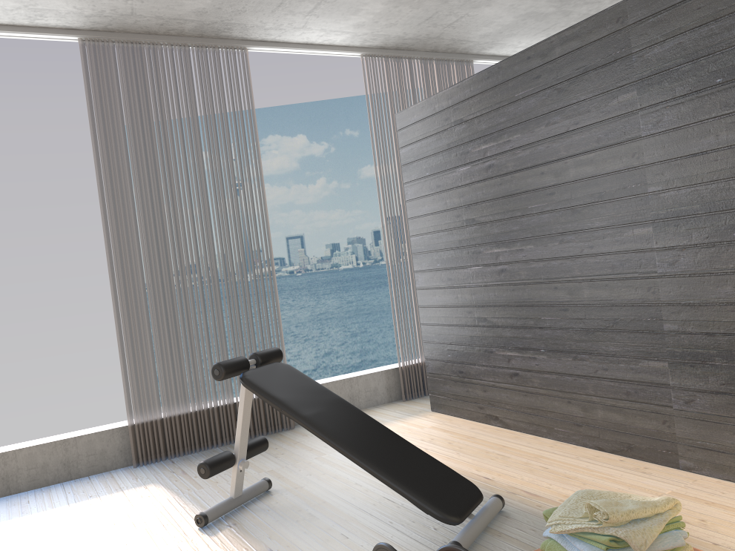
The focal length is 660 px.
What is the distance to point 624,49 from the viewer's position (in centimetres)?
299

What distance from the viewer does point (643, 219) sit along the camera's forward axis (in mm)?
3007

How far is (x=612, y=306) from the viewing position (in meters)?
3.21

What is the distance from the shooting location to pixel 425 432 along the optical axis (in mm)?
4164

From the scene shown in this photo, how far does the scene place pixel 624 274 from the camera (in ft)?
10.3

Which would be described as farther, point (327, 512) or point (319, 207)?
point (319, 207)

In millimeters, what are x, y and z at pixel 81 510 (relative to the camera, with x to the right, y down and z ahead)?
(-1505, 1236, 3452)

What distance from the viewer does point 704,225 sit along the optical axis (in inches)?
108

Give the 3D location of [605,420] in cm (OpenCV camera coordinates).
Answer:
(121, 74, 333)

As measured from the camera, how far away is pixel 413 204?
15.2 ft

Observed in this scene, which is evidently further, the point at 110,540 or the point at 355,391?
the point at 355,391

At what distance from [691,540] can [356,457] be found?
4.07ft

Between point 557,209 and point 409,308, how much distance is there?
1.97m

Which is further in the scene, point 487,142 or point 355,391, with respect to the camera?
point 355,391

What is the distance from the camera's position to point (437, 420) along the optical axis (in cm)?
443

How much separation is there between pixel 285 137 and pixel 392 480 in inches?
1282

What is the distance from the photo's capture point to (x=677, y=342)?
2.93 meters

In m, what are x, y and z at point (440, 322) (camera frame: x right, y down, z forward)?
(0.50, 0.32, 4.50)

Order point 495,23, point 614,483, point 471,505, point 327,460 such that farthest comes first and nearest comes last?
point 495,23
point 327,460
point 614,483
point 471,505

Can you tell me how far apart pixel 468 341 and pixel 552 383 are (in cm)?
74

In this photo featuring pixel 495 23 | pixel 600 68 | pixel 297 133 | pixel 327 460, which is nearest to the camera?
pixel 600 68

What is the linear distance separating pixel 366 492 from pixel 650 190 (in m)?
1.94

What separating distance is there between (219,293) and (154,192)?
0.79 metres
